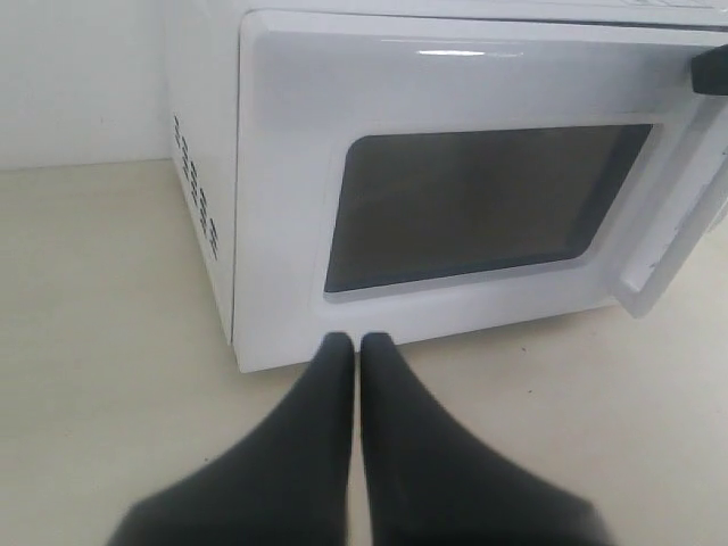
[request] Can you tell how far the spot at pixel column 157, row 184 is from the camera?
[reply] around 22.9 inches
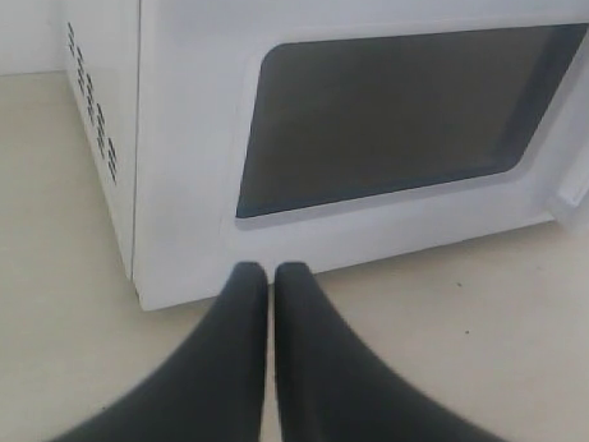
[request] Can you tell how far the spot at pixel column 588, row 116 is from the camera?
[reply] around 16.3 inches
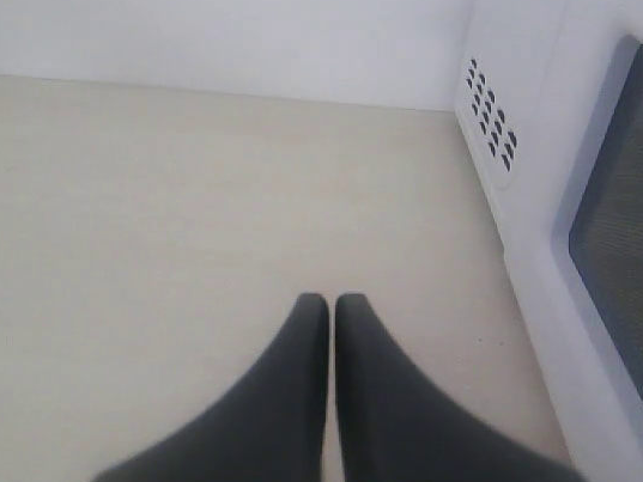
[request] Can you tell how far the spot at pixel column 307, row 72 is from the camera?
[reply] around 25.4 inches
